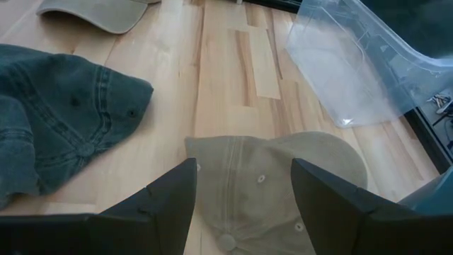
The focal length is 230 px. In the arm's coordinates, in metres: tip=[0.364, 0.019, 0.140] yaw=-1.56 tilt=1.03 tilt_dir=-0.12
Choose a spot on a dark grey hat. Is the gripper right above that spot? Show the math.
Dark grey hat: pixel (73, 105)
Spot straight below the gripper: (202, 238)
Gap right in the picture ~ -0.155 m
Gap up in the picture ~ 0.121 m
Picture right, in the arm's axes = (cos(yaw), sin(yaw)) = (cos(-1.56), sin(-1.56)) = (0.011, -1.000)
Picture up, in the arm's axes = (-sin(yaw), cos(yaw)) = (1.000, 0.011)
Move = gap right * picture right + gap up * picture up = -0.155 * (0.011, -1.000) + 0.121 * (1.000, 0.011) = (0.119, 0.156) m
Target = tip + move = (0.364, 0.019) + (0.119, 0.156) = (0.483, 0.175) m
Distance to move = sqrt(0.119**2 + 0.156**2) = 0.196 m
Lined up (within 0.02 m)? 0.196 >= 0.02, so no
